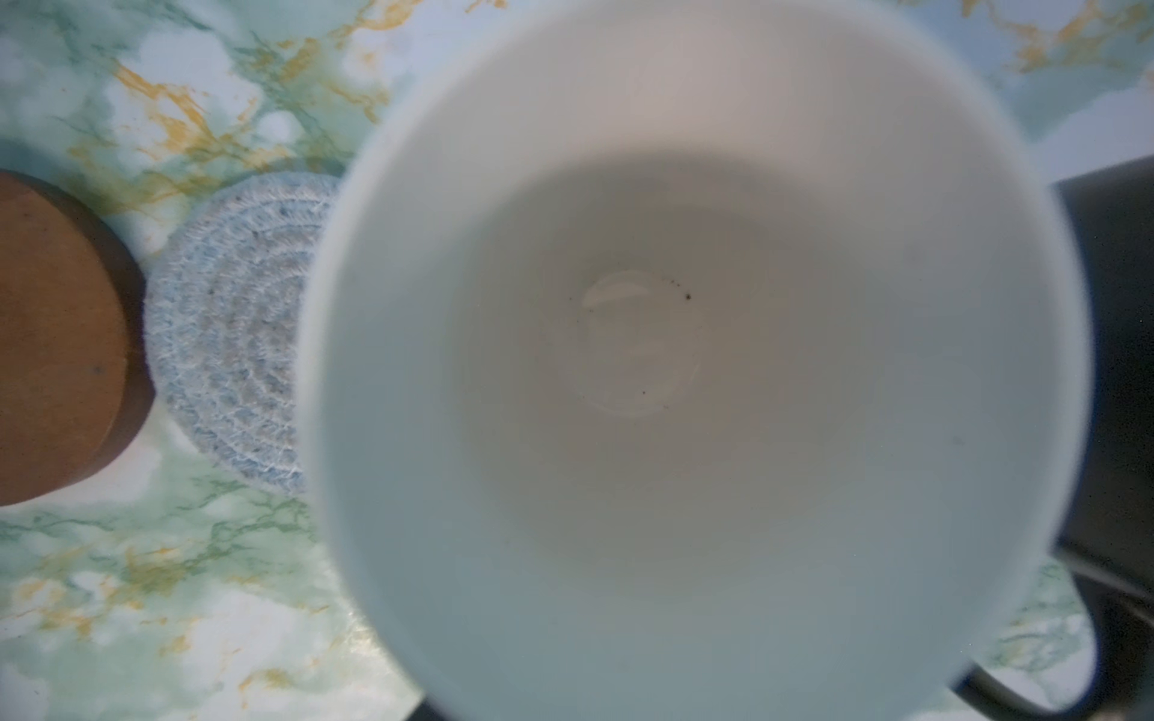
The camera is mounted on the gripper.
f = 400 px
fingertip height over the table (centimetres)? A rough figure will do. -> The tips are 6 cm up.
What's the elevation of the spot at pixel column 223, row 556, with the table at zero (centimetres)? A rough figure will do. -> Its height is 0 cm.
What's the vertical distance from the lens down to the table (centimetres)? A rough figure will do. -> It's 15 cm up.
